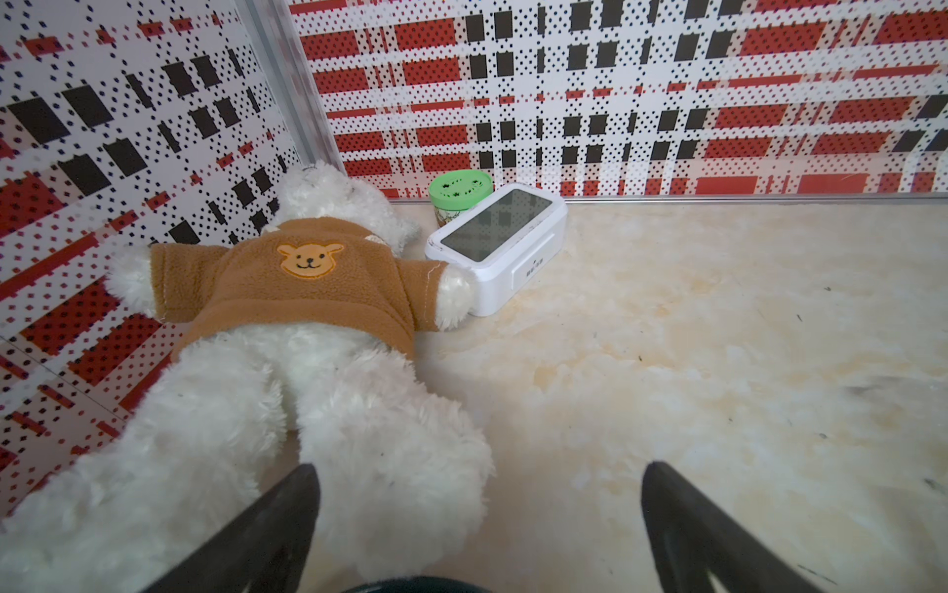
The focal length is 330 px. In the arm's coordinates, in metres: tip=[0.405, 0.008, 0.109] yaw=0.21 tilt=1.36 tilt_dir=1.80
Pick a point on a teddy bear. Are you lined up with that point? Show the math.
Teddy bear: at (304, 305)
Where the gripper would land if lowered vertically: (500, 587)
Offset right in the picture ≈ -0.106 m
Offset up in the picture ≈ 0.108 m
Picture right, in the arm's axes = (cos(yaw), sin(yaw)) = (cos(0.21), sin(0.21)) = (0.978, 0.208)
Picture up, in the arm's axes = (-sin(yaw), cos(yaw)) = (-0.208, 0.978)
Move = offset right × picture right + offset up × picture up = -0.106 × (0.978, 0.208) + 0.108 × (-0.208, 0.978) = (-0.126, 0.084) m
New position = tip + move = (0.405, 0.008) + (-0.126, 0.084) = (0.279, 0.092) m
Length of the move = √((-0.126)² + 0.084²) = 0.151 m
Lined up (within 0.02 m)? 0.151 ≥ 0.02, so no
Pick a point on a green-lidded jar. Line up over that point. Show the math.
Green-lidded jar: at (459, 188)
Where the gripper would land if lowered vertically: (500, 587)
Offset right in the picture ≈ -0.024 m
Offset up in the picture ≈ 0.317 m
Picture right, in the arm's axes = (cos(yaw), sin(yaw)) = (cos(0.21), sin(0.21)) = (0.978, 0.208)
Picture up, in the arm's axes = (-sin(yaw), cos(yaw)) = (-0.208, 0.978)
Move = offset right × picture right + offset up × picture up = -0.024 × (0.978, 0.208) + 0.317 × (-0.208, 0.978) = (-0.089, 0.305) m
New position = tip + move = (0.405, 0.008) + (-0.089, 0.305) = (0.316, 0.313) m
Length of the move = √((-0.089)² + 0.305²) = 0.318 m
Lined up before moving (within 0.02 m)? 0.318 ≥ 0.02, so no
